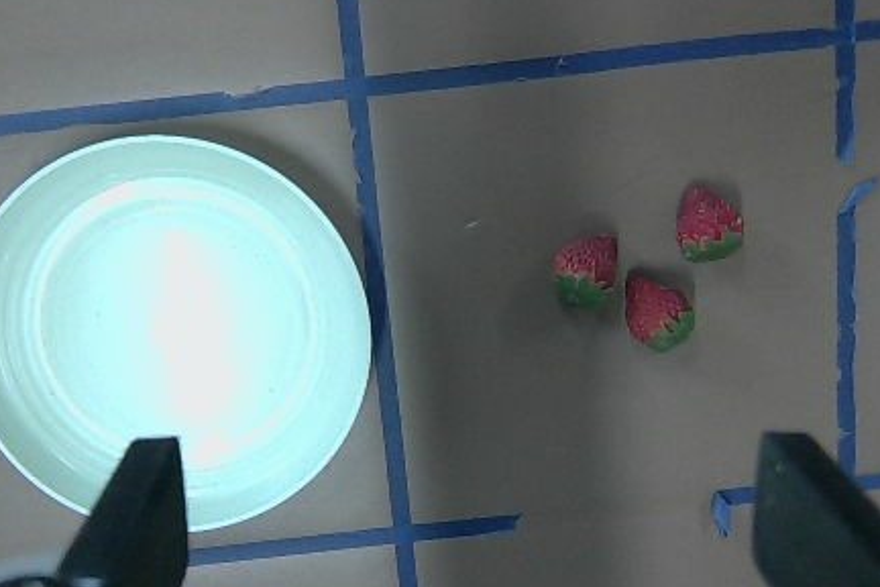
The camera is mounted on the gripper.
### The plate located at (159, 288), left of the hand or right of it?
left

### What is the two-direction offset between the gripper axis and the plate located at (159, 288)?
13.6 centimetres left and 5.4 centimetres down

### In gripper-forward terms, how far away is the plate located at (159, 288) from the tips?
roughly 30.2 centimetres

